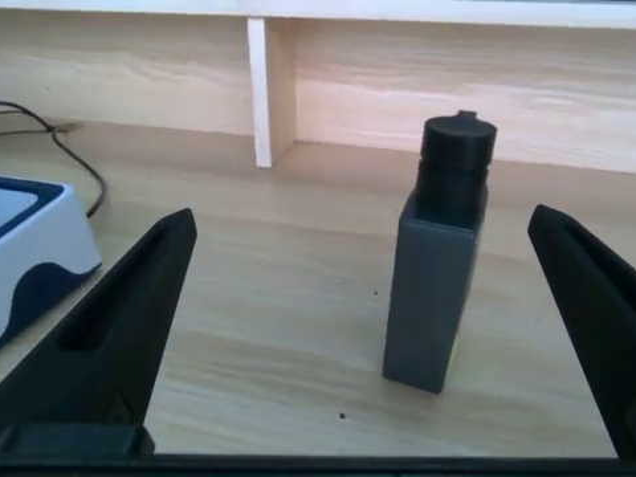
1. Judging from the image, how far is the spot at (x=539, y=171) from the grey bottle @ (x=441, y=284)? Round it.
36 centimetres
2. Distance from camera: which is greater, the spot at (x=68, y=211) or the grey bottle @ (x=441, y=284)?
the spot at (x=68, y=211)
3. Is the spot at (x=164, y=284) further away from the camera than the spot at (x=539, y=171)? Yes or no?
no
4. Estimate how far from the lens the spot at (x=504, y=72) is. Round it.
46 centimetres
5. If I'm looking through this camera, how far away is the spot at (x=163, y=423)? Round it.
22 centimetres
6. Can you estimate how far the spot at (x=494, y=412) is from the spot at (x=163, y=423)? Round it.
17 centimetres
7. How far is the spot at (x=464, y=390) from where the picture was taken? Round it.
23 centimetres
